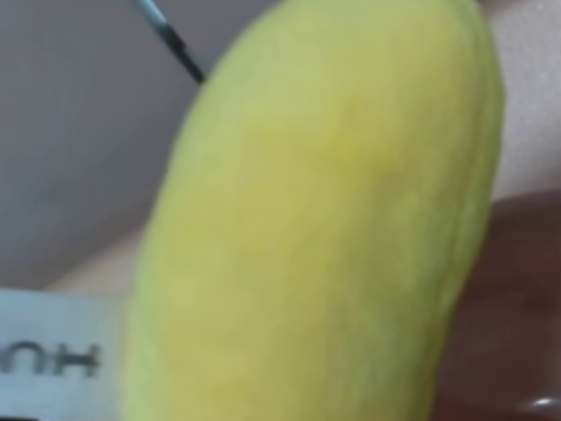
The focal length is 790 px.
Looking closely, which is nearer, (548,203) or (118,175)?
(548,203)

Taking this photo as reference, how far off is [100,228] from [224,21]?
76 millimetres

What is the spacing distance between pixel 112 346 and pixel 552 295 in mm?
123

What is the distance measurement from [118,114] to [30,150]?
2.7 centimetres

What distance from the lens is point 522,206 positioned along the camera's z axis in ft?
0.555

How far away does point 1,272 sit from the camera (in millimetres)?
263

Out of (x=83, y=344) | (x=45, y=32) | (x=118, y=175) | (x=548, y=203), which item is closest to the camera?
(x=83, y=344)

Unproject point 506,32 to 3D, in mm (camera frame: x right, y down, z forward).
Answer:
(65, -51, 229)

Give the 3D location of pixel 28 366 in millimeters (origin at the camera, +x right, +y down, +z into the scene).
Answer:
(-29, 18, 95)

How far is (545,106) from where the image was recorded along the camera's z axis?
0.724 feet

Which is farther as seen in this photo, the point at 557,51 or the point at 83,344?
the point at 557,51

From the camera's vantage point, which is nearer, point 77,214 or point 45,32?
point 45,32

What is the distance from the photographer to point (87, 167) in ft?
0.818

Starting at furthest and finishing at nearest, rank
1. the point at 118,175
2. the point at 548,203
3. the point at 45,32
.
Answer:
the point at 118,175 > the point at 45,32 > the point at 548,203

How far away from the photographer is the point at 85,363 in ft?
0.314

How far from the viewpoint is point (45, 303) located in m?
0.096

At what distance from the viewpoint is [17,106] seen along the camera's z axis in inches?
8.83

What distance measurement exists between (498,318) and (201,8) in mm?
114

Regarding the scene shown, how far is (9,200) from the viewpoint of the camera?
0.250 m

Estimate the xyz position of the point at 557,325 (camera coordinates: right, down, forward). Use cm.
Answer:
(6.6, 2.8, 18.8)

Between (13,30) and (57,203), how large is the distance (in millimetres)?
67

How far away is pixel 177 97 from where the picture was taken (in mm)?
242

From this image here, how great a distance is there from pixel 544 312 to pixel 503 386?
0.068 feet
